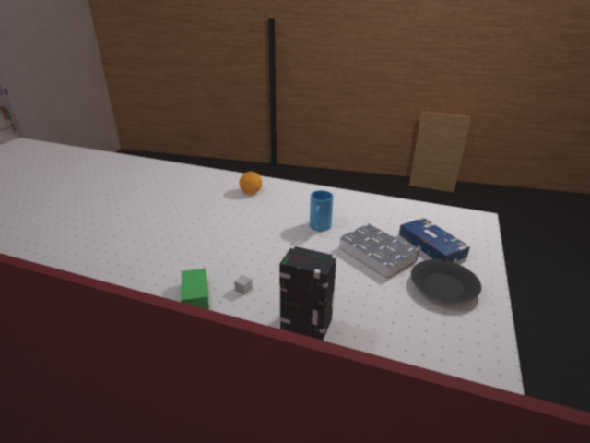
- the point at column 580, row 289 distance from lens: 93.3 inches
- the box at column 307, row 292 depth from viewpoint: 30.1 inches
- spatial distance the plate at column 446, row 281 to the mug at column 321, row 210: 14.6 inches
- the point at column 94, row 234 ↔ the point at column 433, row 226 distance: 37.3 inches
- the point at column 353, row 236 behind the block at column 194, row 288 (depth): 7.5 inches
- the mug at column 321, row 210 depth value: 44.6 inches
